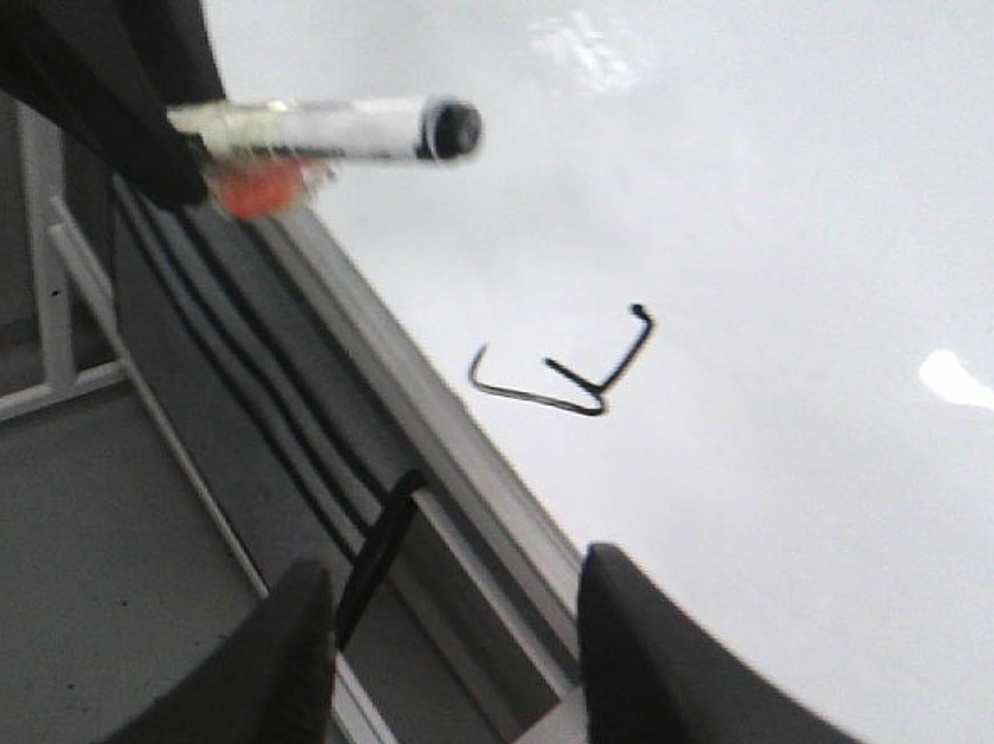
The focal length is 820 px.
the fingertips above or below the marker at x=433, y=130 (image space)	below
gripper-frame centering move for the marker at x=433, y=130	left by 5 millimeters; up by 60 millimeters
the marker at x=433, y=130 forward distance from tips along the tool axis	83 millimeters
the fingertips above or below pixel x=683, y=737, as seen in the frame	above
